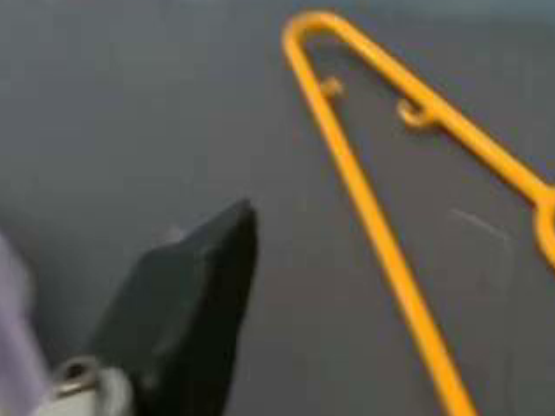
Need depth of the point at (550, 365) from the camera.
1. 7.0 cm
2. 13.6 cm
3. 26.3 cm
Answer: 3. 26.3 cm
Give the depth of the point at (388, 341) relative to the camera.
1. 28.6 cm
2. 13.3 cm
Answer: 1. 28.6 cm
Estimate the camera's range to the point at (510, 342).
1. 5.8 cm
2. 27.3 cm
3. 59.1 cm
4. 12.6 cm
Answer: 2. 27.3 cm
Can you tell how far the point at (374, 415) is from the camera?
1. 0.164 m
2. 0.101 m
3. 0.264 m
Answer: 3. 0.264 m
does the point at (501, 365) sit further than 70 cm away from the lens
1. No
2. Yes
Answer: 1. No
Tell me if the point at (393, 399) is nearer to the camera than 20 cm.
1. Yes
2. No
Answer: 2. No
